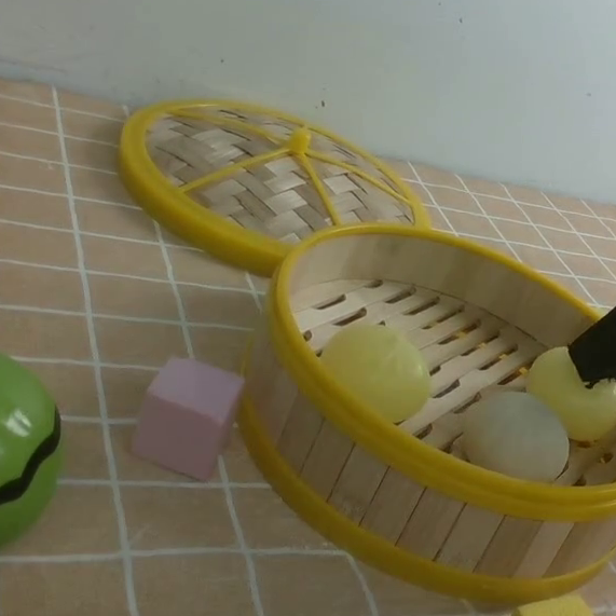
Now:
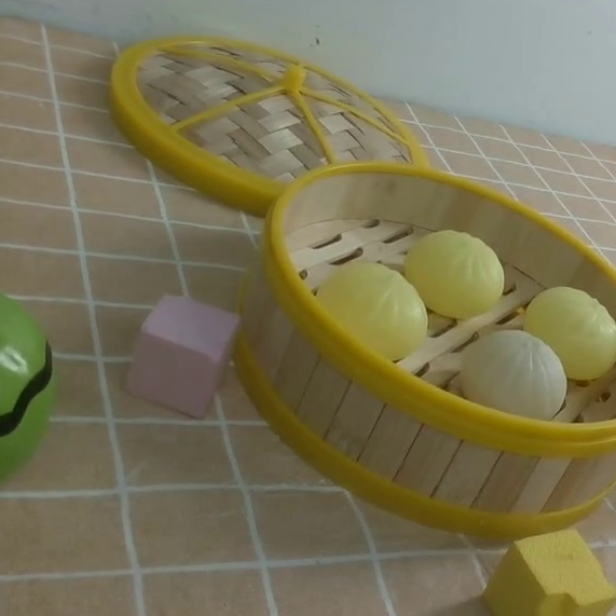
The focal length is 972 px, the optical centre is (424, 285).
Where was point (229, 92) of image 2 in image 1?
[236, 154]
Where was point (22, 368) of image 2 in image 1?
[30, 433]
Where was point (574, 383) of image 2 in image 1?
[576, 444]
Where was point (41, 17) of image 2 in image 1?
[53, 81]
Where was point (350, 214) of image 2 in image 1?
[353, 274]
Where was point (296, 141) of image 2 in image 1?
[300, 202]
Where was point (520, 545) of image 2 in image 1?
[523, 610]
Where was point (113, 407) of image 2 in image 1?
[118, 469]
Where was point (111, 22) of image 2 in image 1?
[121, 85]
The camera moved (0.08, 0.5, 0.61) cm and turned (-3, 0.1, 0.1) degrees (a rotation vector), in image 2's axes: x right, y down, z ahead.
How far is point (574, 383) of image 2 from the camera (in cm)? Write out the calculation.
Same point in image 1: (576, 444)
Lens distortion: small
Without the rotation = (576, 444) rotated by (3, -0.1, -0.1) degrees = (573, 392)
Disparity in y = 392 - 383 = 9 px, too small to triangulate
Depth by eye ≈ 52.2 cm
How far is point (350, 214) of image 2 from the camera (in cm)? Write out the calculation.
Same point in image 1: (353, 274)
Lens distortion: small
Without the rotation = (353, 274) rotated by (3, -0.1, -0.1) degrees = (351, 223)
Disparity in y = 223 - 214 = 9 px, too small to triangulate
Depth by eye ≈ 56.4 cm
